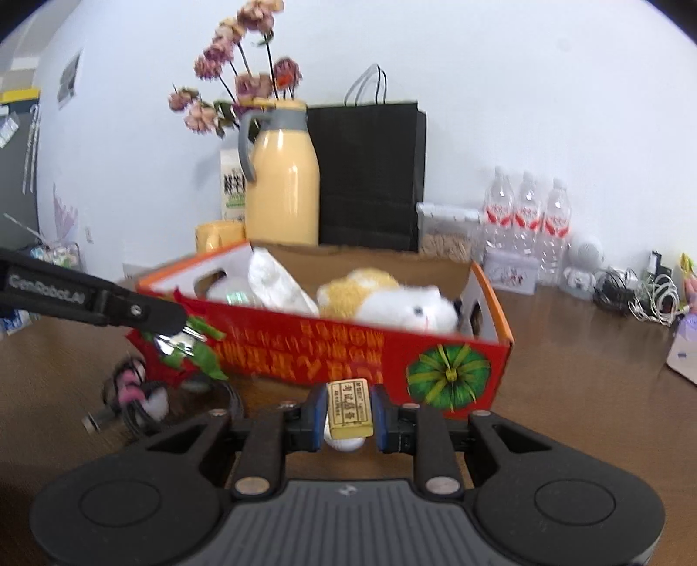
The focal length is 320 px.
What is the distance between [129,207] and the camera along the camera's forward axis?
3.429 ft

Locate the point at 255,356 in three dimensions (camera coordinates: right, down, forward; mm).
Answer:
(-75, 33, 250)

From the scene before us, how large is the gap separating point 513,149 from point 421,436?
68.3 centimetres

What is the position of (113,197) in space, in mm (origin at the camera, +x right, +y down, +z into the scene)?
(-1034, -511, 1071)

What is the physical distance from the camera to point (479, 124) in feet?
1.825

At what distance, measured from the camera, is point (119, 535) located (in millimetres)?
34

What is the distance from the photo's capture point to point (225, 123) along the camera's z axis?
593mm

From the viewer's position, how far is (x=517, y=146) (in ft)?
1.780

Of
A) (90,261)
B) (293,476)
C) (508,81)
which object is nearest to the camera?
(293,476)

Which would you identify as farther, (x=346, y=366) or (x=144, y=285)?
(x=144, y=285)

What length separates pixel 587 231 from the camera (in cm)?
54.2

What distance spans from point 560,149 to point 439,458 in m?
0.715

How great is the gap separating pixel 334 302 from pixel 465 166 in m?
0.521

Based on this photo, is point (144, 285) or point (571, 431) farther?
point (144, 285)

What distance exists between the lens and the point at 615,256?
529mm

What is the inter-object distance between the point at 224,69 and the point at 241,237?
0.621 m

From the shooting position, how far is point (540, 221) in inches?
21.42
